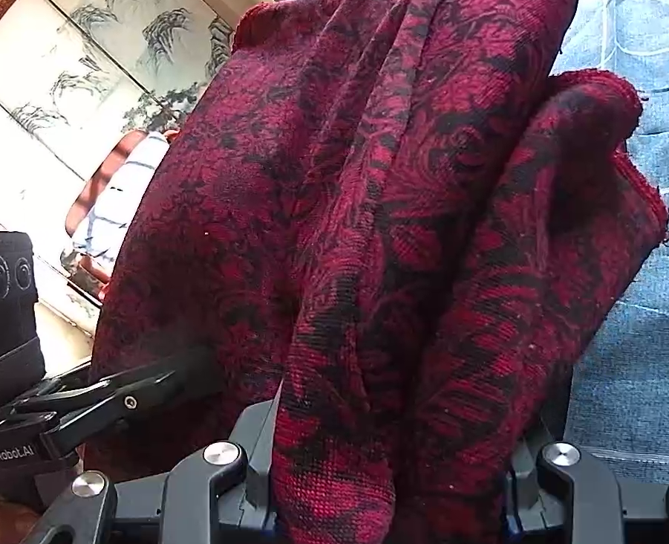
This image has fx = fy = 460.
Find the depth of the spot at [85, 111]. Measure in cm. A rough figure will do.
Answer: Looks like 173 cm.
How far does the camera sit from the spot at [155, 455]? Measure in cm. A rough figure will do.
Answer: Close to 15 cm.
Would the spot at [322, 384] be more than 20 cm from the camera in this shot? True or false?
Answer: False.
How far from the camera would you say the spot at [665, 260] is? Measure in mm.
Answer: It's 153 mm away.
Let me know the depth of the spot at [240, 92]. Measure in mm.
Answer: Somewhere near 159 mm.
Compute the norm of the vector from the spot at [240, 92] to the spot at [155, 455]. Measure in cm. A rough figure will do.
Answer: Somewhere around 14 cm.
